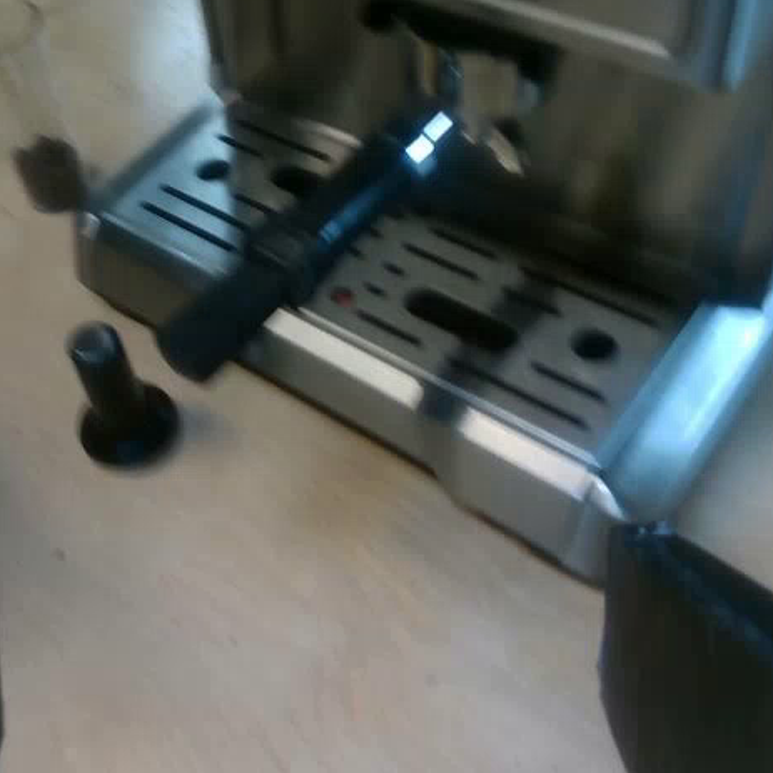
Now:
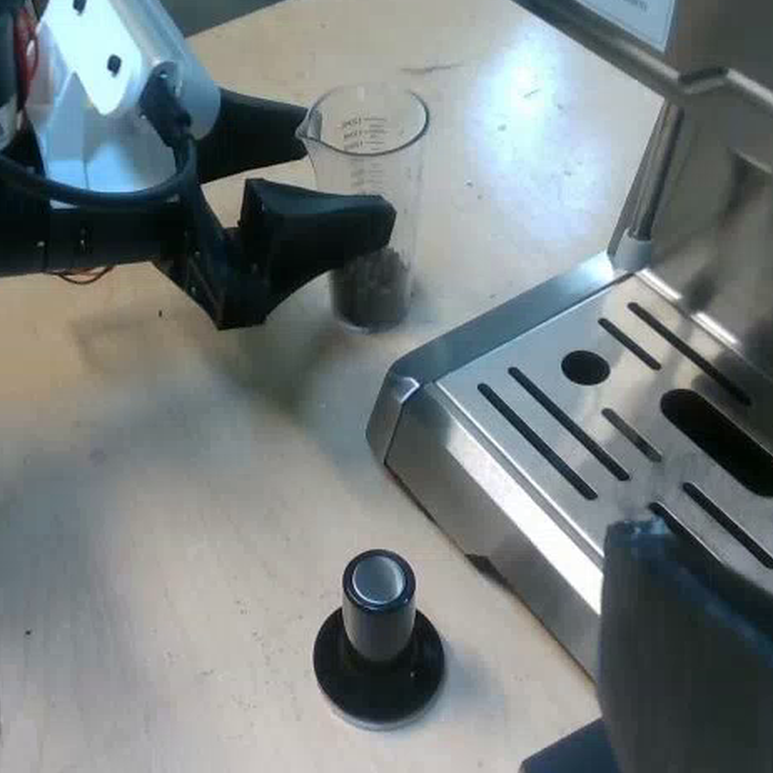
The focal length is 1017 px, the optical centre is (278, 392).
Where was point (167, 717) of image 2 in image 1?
out of view
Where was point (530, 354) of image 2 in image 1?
[171, 172]
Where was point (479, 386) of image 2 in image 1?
[140, 203]
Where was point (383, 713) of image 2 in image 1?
[135, 452]
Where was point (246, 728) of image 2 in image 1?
[39, 501]
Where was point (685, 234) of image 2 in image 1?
[249, 52]
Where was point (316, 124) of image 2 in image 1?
out of view
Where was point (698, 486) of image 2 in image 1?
hidden
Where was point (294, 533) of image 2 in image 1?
[41, 366]
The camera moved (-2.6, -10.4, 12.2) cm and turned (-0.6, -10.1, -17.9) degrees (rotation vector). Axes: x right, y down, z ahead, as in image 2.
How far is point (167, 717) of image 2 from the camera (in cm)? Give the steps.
Same point in image 1: out of view, so can't triangulate
Estimated depth ≈ 39.2 cm
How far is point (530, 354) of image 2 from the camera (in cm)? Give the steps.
Same point in image 1: (171, 172)
Lens distortion: small
Corrected for the turn = (171, 172) rotated by (0.6, 10.1, 17.9) degrees = (423, 166)
Parallax in y = 166 − 354 = -188 px
Pixels from centre = 166 − 392 = -226 px
Depth = (focal length × move down − pixels from centre × move ahead) ÷ parallax = (1017 × (-10.4) − (-226) × 12.2) ÷ (-188) = (-10576.8 − (-2757.2)) ÷ (-188) = -7819.6 ÷ (-188) = 41.6 cm
